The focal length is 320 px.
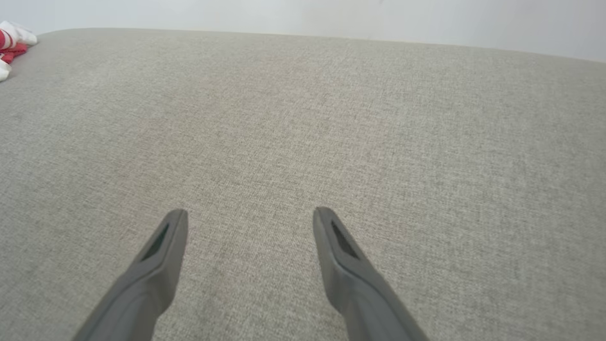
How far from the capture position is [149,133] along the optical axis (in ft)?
0.666

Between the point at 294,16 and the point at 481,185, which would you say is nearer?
the point at 481,185

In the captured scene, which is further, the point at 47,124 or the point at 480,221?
the point at 47,124

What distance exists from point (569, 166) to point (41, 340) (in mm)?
262

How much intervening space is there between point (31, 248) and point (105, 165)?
6.3 centimetres

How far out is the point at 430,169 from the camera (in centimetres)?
17.0

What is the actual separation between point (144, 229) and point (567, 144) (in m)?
0.229

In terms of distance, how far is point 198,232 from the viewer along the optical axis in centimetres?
14.4

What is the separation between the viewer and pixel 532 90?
0.767 feet

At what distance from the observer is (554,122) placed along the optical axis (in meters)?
0.201

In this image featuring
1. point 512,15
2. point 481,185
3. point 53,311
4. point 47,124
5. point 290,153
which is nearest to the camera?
point 53,311

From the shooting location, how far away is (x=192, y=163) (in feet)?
0.588

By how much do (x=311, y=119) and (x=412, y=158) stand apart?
6.7 cm

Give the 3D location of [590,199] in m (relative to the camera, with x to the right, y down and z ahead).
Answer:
(0.131, 0.014, 0.155)

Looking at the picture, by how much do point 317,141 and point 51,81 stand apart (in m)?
0.276

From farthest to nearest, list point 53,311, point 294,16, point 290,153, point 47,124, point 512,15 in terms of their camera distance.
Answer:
1. point 294,16
2. point 512,15
3. point 47,124
4. point 290,153
5. point 53,311

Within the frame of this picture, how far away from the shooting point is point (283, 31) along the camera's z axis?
0.562 m

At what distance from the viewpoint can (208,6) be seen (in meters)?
0.579

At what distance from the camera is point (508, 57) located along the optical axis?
288 millimetres

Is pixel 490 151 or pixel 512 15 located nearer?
pixel 490 151

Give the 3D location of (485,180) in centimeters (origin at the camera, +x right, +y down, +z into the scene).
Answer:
(8.9, 0.5, 16.5)

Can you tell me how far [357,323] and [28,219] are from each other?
0.186m

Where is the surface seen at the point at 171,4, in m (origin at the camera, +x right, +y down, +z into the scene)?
(-0.250, -0.315, 0.598)
